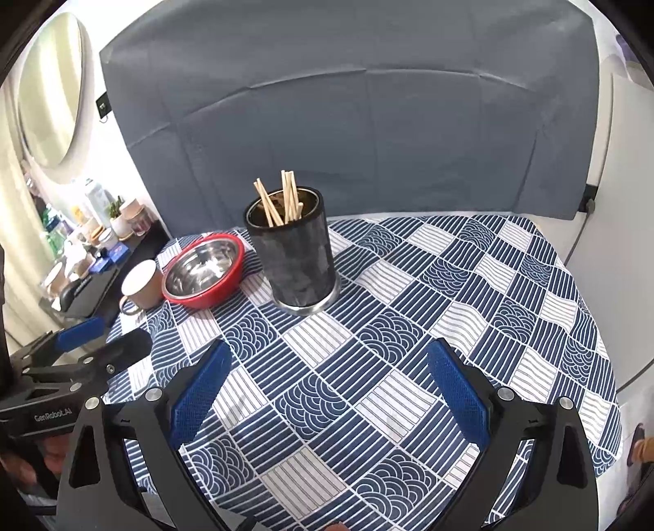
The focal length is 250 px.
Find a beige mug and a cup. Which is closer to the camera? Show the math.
Beige mug: pixel (142, 284), depth ≈ 40.2 cm
Cup: pixel (294, 251), depth ≈ 30.5 cm
Depths: 30.5 < 40.2
Answer: cup
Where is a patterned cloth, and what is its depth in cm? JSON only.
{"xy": [330, 421], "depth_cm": 26.5}
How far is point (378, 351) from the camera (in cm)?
32.3
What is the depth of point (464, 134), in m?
0.370
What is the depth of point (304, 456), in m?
0.236
